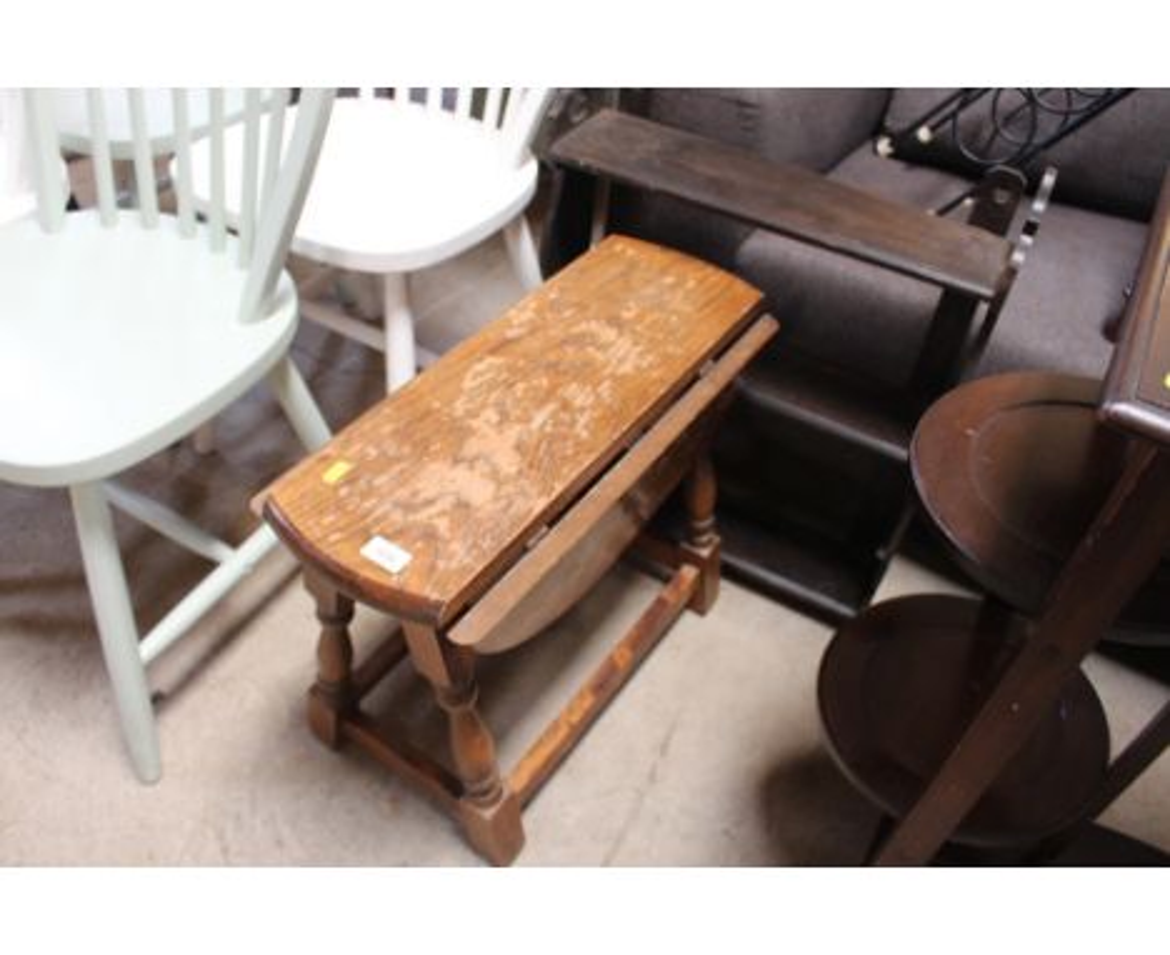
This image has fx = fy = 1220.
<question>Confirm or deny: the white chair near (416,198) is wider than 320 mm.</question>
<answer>yep</answer>
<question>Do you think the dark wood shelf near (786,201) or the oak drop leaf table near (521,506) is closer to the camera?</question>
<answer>the oak drop leaf table</answer>
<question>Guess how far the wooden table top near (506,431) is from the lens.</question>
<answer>120.9 cm</answer>
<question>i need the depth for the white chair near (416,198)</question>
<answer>151.6 cm</answer>
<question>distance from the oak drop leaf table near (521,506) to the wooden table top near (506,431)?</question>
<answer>10.2 cm</answer>
